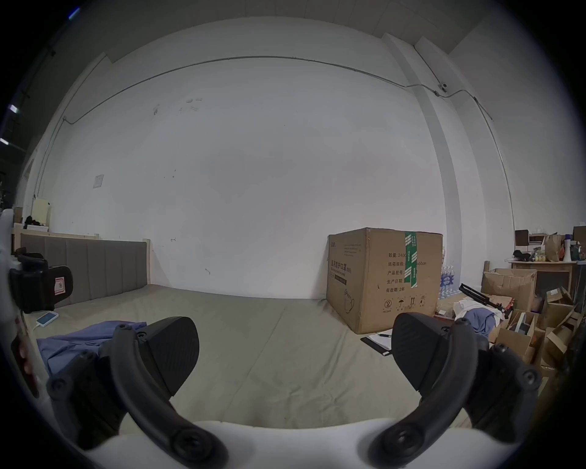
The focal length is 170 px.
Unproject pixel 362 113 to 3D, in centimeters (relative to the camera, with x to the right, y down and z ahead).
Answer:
(73.4, -128.4, 145.3)

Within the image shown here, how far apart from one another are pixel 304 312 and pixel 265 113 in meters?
1.674

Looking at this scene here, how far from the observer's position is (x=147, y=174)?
1.214 m

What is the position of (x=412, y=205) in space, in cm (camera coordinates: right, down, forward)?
(117.9, -29.4, 144.1)

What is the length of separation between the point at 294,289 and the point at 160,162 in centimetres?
167.3

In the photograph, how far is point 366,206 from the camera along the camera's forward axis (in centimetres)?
138.0

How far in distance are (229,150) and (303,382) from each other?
1.573 metres

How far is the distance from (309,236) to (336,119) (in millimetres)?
1169

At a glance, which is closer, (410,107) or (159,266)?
(159,266)

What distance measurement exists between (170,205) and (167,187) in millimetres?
172

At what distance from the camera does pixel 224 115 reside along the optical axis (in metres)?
1.318

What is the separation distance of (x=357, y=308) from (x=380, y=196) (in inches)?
42.25

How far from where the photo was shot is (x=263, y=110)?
1.354m

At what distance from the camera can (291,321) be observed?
0.826m

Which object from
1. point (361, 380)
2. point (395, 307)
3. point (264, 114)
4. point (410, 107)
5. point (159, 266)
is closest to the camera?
point (361, 380)

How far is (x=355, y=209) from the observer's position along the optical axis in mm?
1368

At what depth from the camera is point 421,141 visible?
5.011ft

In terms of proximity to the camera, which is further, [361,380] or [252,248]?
[252,248]

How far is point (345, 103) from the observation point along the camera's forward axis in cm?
144.3

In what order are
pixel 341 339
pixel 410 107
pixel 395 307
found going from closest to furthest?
pixel 341 339, pixel 395 307, pixel 410 107

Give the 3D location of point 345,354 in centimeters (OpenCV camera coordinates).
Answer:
(19.2, 43.9, 52.1)

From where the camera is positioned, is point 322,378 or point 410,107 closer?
point 322,378

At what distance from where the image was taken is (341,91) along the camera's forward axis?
1456mm
